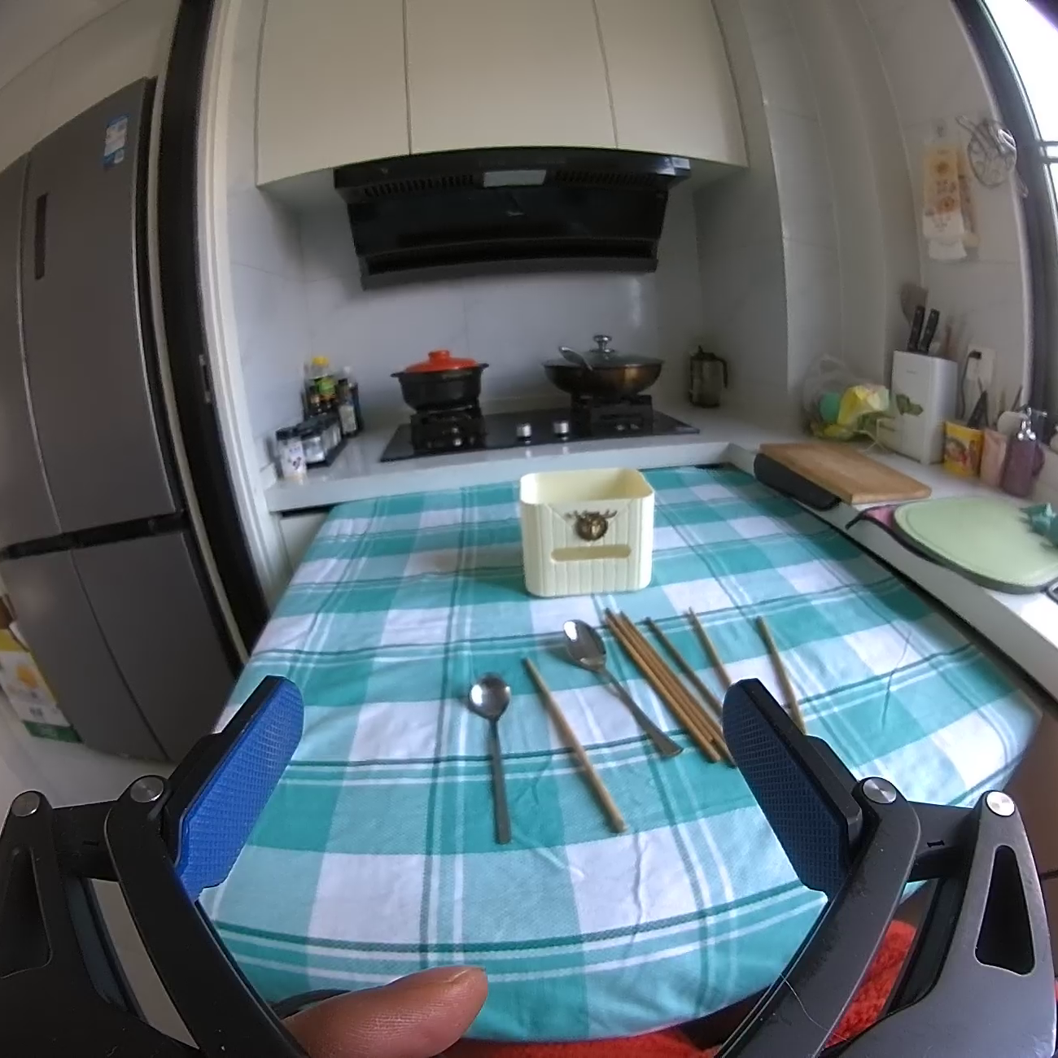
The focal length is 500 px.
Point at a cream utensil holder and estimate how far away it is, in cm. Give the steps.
Position in the image: (588, 523)
Edge pixels: (523, 535), (653, 528)
Size in the image = √((653 − 523)² + (535 − 528)²) = 130 px
Actual size ≈ 15.6 cm
Depth = focal length × actual size / size in the image = 500 × 15.6 / 130 = 60.0 cm
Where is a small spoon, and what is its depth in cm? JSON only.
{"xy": [588, 652], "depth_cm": 49.5}
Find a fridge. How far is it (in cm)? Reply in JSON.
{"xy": [131, 681], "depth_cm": 105.7}
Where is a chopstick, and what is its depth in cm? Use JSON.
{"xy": [547, 699], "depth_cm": 45.2}
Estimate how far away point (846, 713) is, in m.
0.372
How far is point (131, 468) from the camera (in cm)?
85.7
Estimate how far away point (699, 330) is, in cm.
148.5
